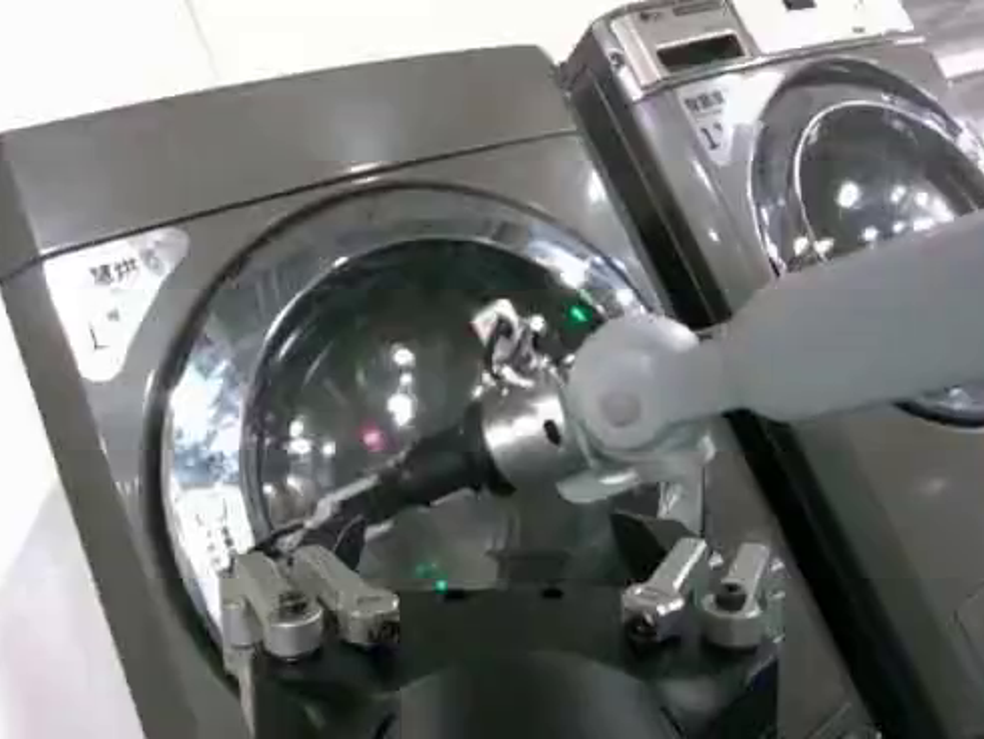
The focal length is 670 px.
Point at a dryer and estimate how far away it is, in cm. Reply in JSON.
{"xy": [260, 239], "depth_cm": 67.1}
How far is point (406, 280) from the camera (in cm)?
71.6
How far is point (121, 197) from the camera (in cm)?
65.3
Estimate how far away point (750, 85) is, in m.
1.033
